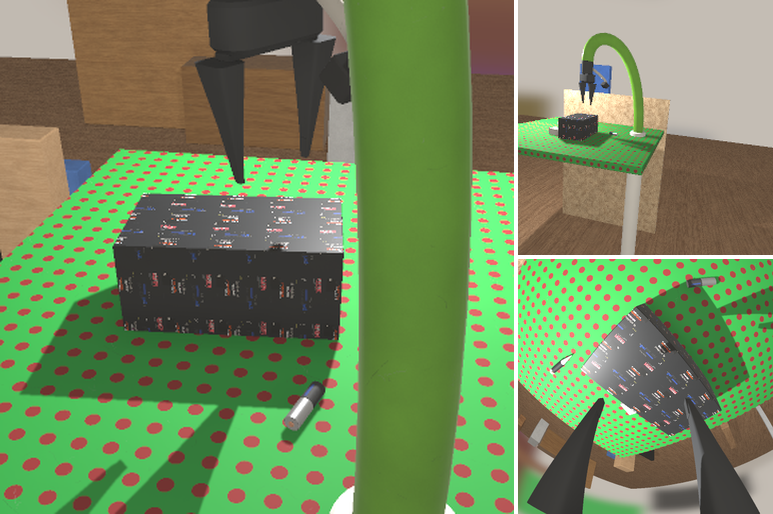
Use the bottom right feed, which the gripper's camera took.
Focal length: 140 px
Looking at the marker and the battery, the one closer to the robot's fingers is the battery.
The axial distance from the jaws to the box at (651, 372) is 6.1 cm.
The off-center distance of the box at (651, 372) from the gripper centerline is 0.6 cm right.
